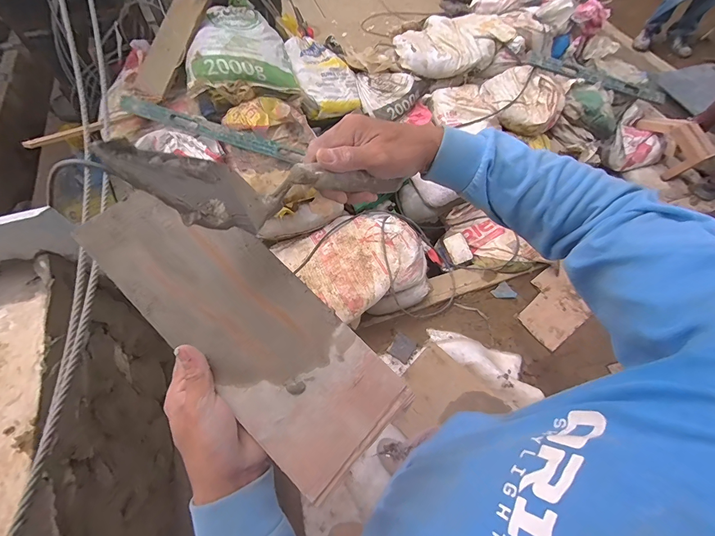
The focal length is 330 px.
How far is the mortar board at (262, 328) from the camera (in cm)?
32.2
